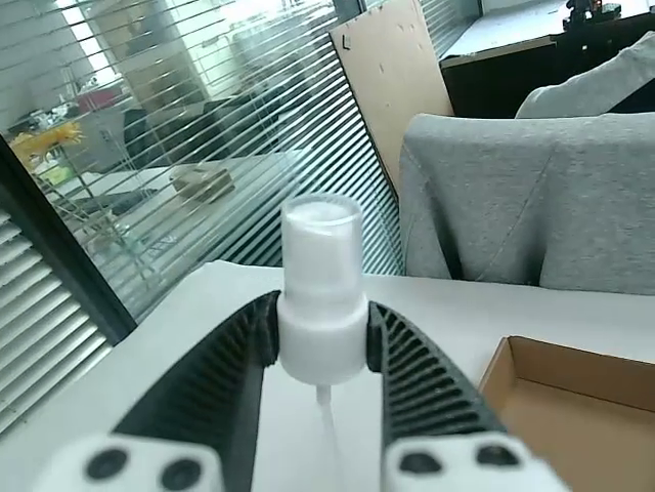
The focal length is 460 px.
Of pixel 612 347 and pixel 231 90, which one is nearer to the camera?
pixel 612 347

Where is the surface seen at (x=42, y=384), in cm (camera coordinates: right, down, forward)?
(-44.5, 21.0, 70.1)

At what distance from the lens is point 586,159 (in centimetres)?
41.9

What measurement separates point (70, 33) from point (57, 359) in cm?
51.5

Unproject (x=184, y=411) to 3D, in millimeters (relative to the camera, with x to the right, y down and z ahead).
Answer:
(-29, 31, 88)

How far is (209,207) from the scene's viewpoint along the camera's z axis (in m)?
0.95

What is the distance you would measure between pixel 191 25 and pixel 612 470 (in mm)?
958

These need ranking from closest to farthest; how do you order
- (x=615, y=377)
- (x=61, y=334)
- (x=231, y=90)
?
1. (x=615, y=377)
2. (x=61, y=334)
3. (x=231, y=90)

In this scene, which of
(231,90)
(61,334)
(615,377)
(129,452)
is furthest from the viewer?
(231,90)

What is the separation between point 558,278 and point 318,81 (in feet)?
2.81

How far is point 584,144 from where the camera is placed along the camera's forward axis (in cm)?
41.2

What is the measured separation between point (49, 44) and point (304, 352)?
0.80m

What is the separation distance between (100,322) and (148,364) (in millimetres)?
135

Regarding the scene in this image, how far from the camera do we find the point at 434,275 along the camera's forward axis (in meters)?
0.63

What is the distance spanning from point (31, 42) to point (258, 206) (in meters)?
0.51

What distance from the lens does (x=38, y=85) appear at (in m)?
0.70

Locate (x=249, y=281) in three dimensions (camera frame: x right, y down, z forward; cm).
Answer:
(-15.0, 6.0, 79.4)

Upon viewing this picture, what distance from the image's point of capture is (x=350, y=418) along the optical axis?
1.551 feet

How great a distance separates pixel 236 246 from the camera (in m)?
1.01

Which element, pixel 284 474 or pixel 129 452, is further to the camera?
pixel 284 474

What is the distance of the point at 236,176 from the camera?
3.282 ft

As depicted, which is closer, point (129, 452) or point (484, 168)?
point (129, 452)

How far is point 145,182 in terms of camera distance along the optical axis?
0.85m
